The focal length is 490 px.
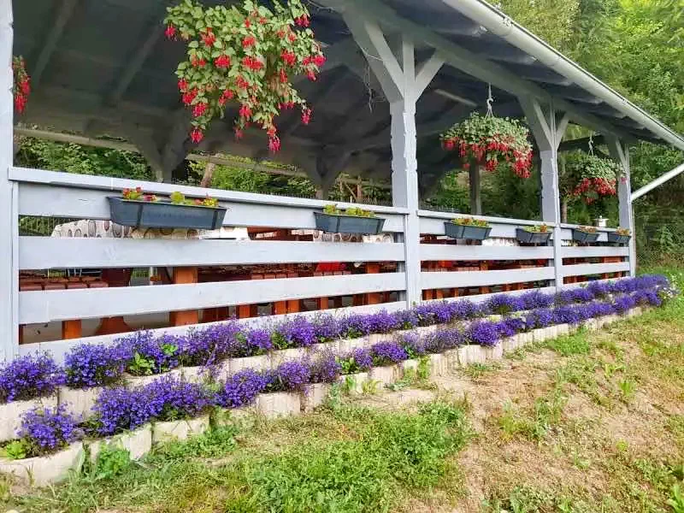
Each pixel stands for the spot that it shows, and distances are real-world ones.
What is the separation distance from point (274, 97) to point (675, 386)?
3.86 m

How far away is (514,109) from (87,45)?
515 centimetres

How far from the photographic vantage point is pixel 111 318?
2789 mm

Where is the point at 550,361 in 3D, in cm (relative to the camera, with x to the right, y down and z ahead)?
(178, 89, 414)

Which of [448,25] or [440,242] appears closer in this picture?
[448,25]

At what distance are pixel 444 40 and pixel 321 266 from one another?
2.34 meters

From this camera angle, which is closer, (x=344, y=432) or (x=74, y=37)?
(x=344, y=432)

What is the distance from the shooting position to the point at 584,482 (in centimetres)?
251

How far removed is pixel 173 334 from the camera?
2.58m

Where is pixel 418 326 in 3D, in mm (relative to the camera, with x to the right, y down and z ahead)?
(598, 545, 3793)

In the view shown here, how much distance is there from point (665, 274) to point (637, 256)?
1707 millimetres

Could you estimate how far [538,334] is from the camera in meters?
4.59

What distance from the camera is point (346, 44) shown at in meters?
4.38

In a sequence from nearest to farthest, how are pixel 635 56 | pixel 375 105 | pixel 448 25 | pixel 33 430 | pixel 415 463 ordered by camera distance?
pixel 33 430 → pixel 415 463 → pixel 448 25 → pixel 375 105 → pixel 635 56

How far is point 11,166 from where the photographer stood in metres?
2.13

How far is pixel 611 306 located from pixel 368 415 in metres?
4.27

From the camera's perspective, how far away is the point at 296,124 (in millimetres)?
7016

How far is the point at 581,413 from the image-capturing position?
3.22 metres

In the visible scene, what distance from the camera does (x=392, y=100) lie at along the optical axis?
397 cm

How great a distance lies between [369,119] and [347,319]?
4688 millimetres

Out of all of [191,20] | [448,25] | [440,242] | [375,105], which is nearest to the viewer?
[191,20]

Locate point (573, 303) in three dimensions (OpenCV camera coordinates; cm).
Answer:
(267, 54, 561)
